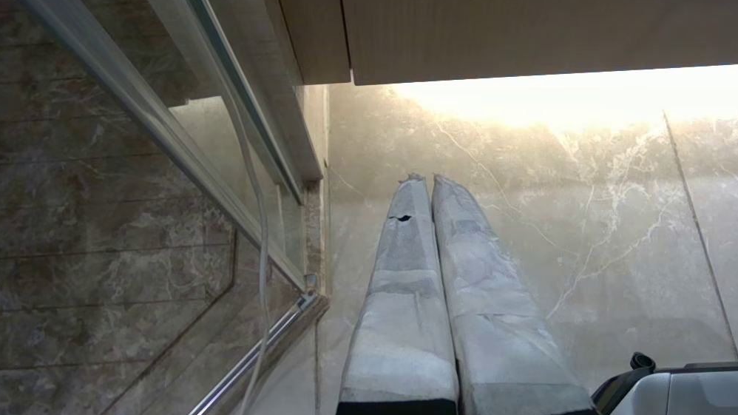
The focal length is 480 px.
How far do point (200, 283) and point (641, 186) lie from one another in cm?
68.8

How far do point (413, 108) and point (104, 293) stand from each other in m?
0.546

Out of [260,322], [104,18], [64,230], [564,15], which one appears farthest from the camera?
[64,230]

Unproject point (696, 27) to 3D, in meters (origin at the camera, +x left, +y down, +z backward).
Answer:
(-0.364, -0.201, -0.517)

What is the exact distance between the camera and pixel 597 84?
0.811m

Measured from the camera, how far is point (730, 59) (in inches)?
22.68

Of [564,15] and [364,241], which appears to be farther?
[364,241]

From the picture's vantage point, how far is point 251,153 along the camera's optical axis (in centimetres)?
47.4

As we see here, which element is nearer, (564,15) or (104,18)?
(104,18)

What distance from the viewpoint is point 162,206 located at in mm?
721

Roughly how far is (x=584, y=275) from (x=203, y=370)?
55.0cm

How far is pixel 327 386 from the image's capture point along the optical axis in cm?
63.4

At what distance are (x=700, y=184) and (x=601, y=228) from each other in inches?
7.33

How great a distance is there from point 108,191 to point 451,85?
576 millimetres

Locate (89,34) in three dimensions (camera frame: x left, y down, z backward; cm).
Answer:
(12.0, -7.4, -20.7)

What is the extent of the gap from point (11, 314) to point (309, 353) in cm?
41.2

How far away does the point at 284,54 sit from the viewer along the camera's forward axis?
47.0 cm

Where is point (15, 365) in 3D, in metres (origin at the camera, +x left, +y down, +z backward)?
(0.468, 0.209, -0.632)

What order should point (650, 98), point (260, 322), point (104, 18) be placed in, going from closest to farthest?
1. point (104, 18)
2. point (260, 322)
3. point (650, 98)

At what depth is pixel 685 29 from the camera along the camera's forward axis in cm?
52.1

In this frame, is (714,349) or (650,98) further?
(650,98)

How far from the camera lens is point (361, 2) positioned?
469 mm

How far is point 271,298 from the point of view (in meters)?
0.640
